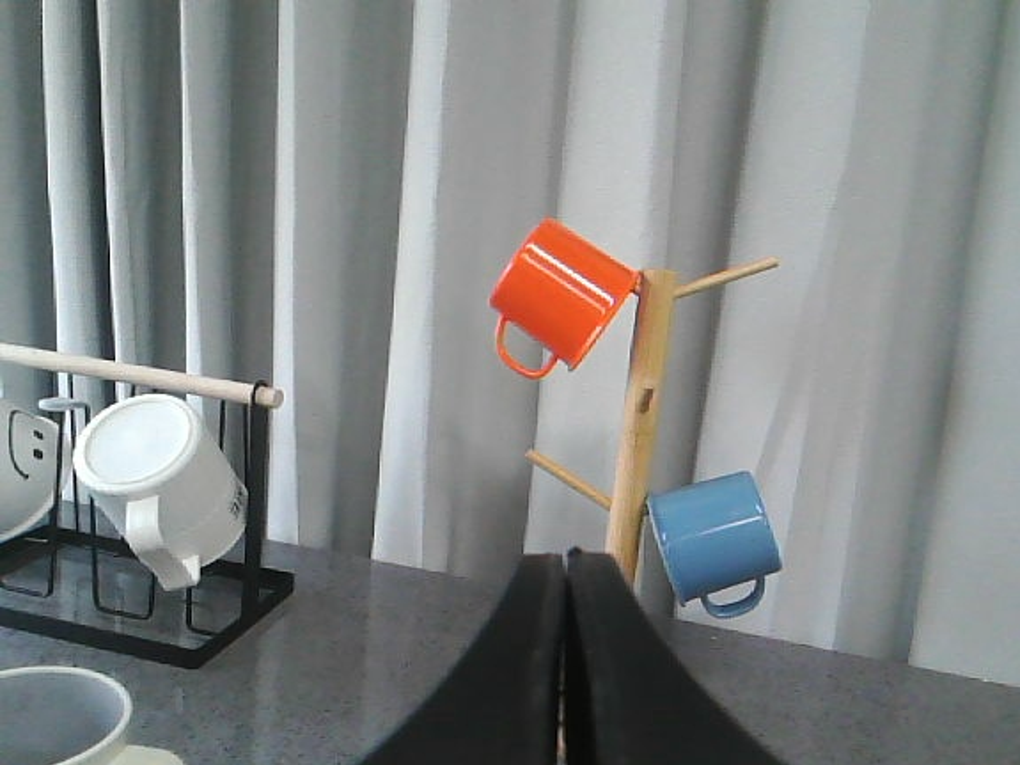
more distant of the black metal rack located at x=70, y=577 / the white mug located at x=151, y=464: the black metal rack
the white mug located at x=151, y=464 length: 12.0 cm
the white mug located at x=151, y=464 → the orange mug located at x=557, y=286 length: 27.1 cm
